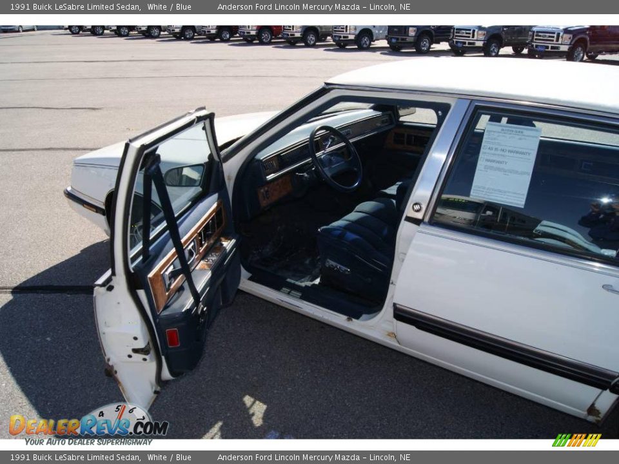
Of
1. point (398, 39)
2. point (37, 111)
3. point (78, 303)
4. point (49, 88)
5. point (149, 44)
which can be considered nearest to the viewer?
point (78, 303)

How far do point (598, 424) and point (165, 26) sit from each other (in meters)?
27.3

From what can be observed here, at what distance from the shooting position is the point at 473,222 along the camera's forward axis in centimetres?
212

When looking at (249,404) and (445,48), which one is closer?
(249,404)

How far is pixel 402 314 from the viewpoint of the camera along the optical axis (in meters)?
2.28

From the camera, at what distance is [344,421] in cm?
248

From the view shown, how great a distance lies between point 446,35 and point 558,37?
4125mm

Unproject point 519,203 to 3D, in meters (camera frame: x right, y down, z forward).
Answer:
(0.94, -0.13, 2.08)

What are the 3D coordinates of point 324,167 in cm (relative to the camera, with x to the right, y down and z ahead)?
(12, -49, 357)

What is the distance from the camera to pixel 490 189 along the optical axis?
2.13m

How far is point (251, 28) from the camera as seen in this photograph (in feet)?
66.3

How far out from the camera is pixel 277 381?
9.00 ft

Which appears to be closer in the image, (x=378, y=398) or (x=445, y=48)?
(x=378, y=398)

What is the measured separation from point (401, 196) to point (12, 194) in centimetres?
454

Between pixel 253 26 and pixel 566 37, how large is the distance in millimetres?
12242

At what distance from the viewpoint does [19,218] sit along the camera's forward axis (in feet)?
15.5

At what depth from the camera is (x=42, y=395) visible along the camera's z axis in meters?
2.66

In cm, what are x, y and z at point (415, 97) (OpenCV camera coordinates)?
(52, -66, 229)

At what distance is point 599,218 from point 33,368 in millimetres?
3184

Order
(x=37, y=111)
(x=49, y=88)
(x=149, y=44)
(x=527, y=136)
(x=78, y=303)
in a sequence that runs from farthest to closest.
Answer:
1. (x=149, y=44)
2. (x=49, y=88)
3. (x=37, y=111)
4. (x=78, y=303)
5. (x=527, y=136)

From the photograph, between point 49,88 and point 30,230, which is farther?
point 49,88

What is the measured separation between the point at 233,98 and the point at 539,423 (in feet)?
28.0

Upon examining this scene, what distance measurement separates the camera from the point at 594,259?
189cm
